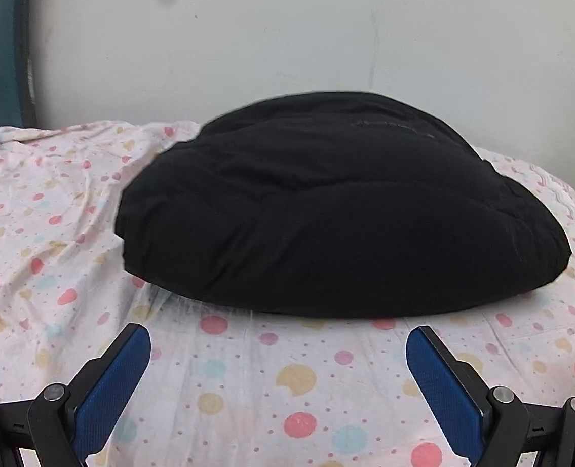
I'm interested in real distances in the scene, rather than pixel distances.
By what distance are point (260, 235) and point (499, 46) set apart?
2.906 ft

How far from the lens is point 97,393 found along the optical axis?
0.218ft

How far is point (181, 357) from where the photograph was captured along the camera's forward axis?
0.227 m

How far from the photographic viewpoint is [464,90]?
689 millimetres

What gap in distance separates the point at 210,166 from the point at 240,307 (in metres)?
0.121

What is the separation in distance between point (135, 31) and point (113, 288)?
647 mm

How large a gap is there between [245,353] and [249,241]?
0.091m

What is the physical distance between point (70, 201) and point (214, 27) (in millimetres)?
496

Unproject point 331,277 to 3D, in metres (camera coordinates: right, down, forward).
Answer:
(0.035, 0.035, 0.241)

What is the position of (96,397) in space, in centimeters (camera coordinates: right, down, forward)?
(-5.2, 4.5, 6.5)

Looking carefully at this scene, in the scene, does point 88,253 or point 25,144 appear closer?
point 88,253

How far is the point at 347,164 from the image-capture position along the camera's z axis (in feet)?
0.847

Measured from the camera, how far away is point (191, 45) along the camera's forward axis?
0.611 metres

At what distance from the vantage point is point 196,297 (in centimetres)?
24.3

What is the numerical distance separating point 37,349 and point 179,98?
2.157 feet

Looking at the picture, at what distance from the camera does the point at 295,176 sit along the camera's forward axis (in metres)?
0.251

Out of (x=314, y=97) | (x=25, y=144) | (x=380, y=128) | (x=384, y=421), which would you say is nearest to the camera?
(x=384, y=421)

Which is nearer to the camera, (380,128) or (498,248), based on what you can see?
(498,248)

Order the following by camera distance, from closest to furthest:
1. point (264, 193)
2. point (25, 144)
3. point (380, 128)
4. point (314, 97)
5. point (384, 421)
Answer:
point (384, 421) → point (264, 193) → point (380, 128) → point (314, 97) → point (25, 144)

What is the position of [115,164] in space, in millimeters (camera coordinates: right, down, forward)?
(-305, -124, 487)

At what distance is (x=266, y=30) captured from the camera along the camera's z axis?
1.982 feet

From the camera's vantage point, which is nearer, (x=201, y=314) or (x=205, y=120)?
(x=201, y=314)

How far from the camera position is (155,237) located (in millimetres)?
220
